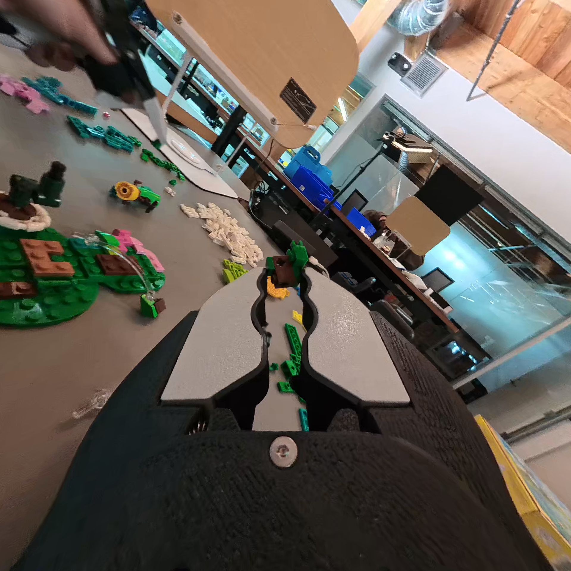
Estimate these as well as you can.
(1) what is the distance from camera to pixel [488, 26] minus the distance to pixel [371, 346]
Round it.
Solution: 270 cm
(2) distance camera pixel [35, 293]
Round it.
Solution: 12 cm
(3) what depth is pixel [371, 246] at
Round it.
Solution: 159 cm
(4) Is pixel [242, 318] further back in the scene than pixel [384, 180]? Return a boolean.
Solution: False
(5) Depth estimate for pixel [240, 399], please. Round it.
Solution: 7 cm
(6) How far from pixel [242, 318] is pixel [488, 26]? Round it.
Solution: 469 cm
(7) Not the pixel distance, the real one: how far is pixel [35, 293] from pixel [371, 346]? Round it.
Solution: 16 cm
(8) what is distance between pixel [384, 180] and pixel [240, 399]
Round it.
Solution: 418 cm
